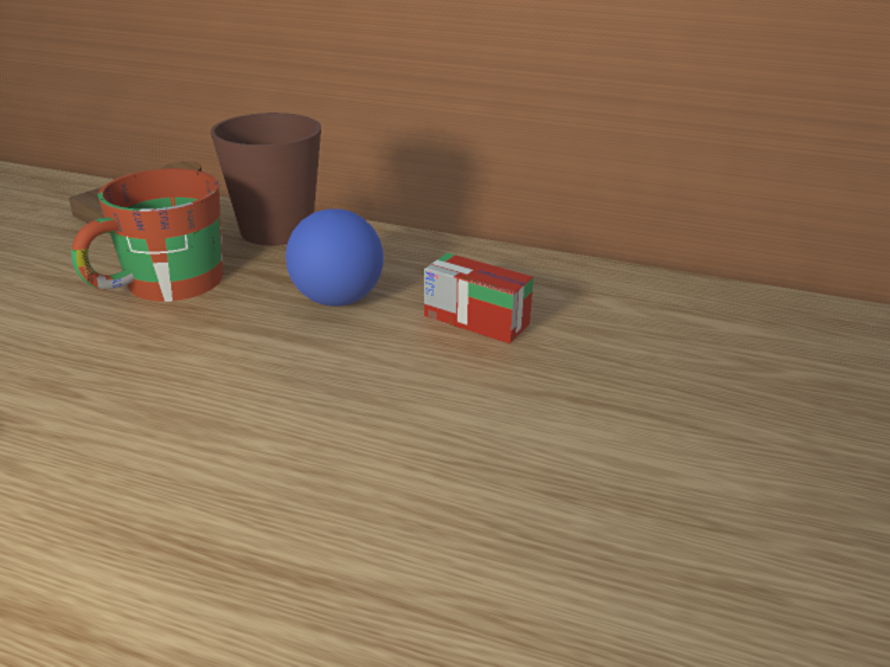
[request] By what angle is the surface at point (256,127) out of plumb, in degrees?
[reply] approximately 9°
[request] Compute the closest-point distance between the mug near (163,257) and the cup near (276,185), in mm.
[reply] approximately 27 millimeters
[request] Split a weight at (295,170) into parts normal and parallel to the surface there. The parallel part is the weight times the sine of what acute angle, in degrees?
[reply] approximately 81°
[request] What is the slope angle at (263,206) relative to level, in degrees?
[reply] approximately 81°
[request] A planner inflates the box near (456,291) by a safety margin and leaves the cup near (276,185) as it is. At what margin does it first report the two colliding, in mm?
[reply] approximately 145 millimeters
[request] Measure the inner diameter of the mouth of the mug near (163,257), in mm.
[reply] approximately 74 millimeters
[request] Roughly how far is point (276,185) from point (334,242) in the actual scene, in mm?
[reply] approximately 120 millimeters
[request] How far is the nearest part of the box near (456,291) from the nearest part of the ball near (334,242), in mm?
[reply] approximately 32 millimeters
